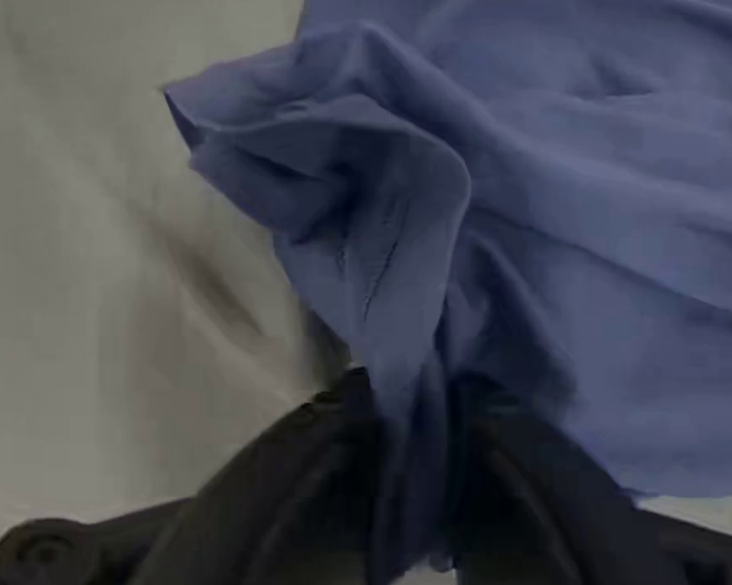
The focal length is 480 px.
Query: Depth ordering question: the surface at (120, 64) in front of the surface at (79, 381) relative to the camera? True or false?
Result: False
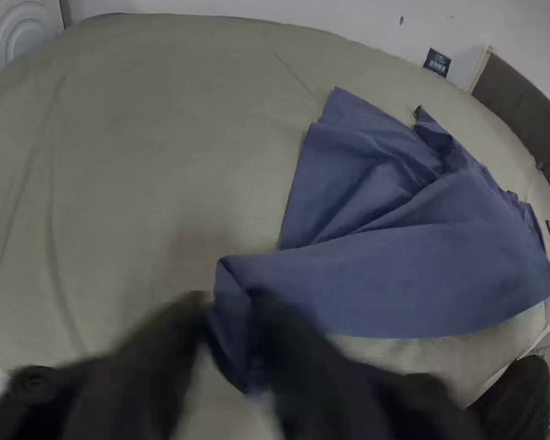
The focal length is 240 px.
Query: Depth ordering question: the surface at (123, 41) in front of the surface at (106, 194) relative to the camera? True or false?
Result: False
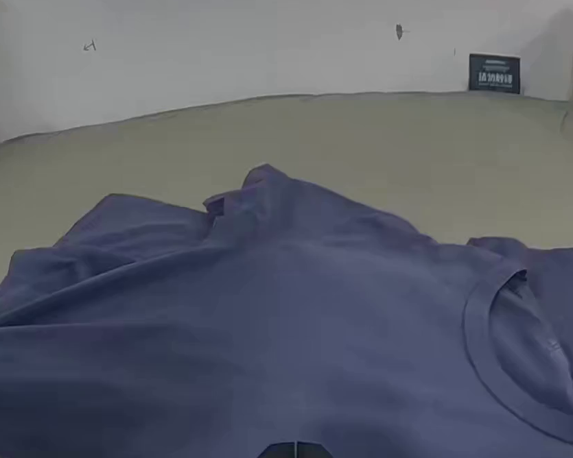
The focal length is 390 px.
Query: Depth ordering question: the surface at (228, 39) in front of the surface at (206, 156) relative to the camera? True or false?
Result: False
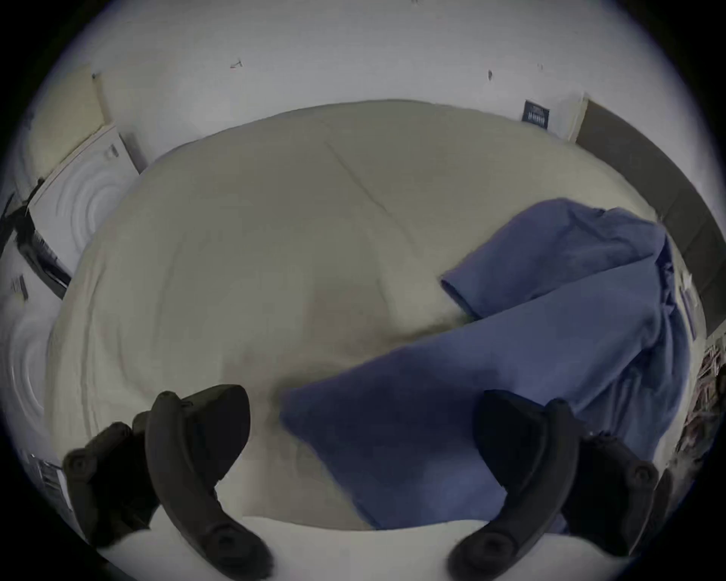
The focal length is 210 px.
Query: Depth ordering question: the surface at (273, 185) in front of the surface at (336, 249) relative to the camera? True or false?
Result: False
